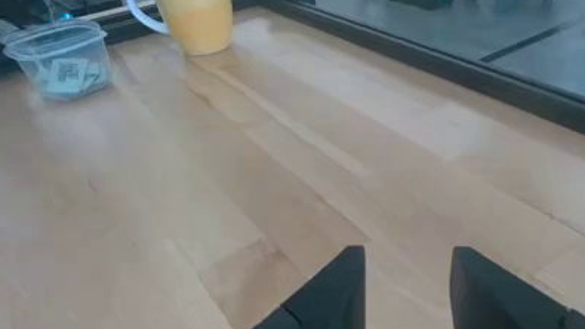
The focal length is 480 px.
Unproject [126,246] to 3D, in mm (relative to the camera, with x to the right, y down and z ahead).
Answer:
(-105, 53, 324)

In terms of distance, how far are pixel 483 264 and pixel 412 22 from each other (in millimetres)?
3355

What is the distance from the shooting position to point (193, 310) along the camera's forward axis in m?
0.267

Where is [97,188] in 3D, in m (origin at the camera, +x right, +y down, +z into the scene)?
(-0.146, 0.019, 0.389)

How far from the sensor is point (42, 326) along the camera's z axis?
277 millimetres

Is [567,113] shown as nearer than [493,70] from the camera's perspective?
Yes

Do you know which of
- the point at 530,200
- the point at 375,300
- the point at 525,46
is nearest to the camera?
the point at 375,300

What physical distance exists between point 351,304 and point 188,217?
27.7 cm

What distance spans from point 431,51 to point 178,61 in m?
0.299

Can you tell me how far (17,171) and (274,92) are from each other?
231 millimetres

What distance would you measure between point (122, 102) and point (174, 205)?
0.210 meters

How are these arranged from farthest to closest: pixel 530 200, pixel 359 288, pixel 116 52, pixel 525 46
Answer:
pixel 525 46 → pixel 116 52 → pixel 530 200 → pixel 359 288

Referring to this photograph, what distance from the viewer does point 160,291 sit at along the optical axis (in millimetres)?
284

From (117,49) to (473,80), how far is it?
461mm

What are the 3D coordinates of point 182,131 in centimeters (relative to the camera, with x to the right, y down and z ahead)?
(-9.5, -2.9, 44.9)

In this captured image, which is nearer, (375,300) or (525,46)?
(375,300)

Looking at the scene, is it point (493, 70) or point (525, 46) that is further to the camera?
point (525, 46)

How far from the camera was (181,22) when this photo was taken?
578 millimetres

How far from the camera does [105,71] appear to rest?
1.843ft

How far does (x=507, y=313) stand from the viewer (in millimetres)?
69

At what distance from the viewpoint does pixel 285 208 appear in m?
0.330

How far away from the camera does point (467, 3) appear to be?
340.4 cm

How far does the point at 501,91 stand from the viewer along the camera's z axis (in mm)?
408
